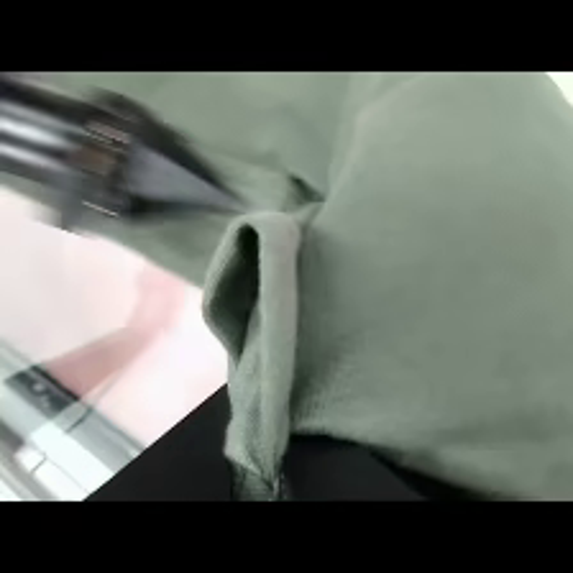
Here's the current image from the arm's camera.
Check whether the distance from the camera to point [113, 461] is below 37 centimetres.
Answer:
no
